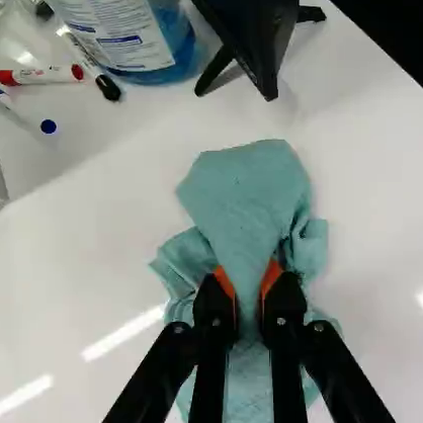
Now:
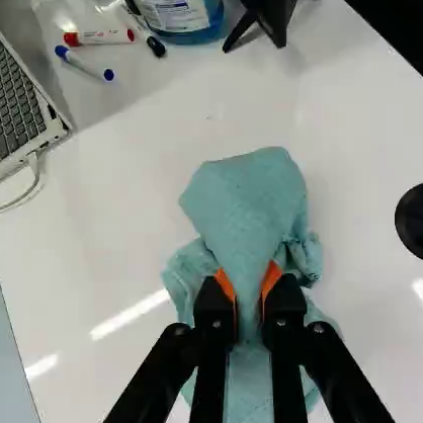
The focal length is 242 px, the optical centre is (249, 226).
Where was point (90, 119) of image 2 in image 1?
[30, 183]
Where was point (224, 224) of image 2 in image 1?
moved
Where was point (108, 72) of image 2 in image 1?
[48, 123]
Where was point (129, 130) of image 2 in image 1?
[74, 200]
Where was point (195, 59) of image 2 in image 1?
[160, 103]
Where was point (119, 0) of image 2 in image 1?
[64, 28]
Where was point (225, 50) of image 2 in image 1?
[197, 93]
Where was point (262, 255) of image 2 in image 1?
moved
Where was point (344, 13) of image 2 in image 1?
[353, 40]
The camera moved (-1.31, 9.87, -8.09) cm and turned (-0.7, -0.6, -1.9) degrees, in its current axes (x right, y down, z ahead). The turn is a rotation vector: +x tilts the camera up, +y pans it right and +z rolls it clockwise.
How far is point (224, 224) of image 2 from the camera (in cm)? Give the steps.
Same point in image 1: it moved, so can't triangulate
Estimated depth ≈ 14.3 cm
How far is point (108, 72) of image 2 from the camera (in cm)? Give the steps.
Same point in image 1: (48, 123)
Lens distortion: small
Without the rotation = (48, 123) rotated by (0.7, 0.6, 1.9) degrees = (55, 114)
Shift in x = 55 − 108 = -53 px
Pixels from centre = 55 − 249 = -194 px
Depth = (focal length × move right − pixels from centre × move ahead) / shift = (242 × (-1.31) − (-194) × (-8.09)) / (-53) = (-317.02 − 1569.46) / (-53) = -1886.48 / (-53) = 35.6 cm
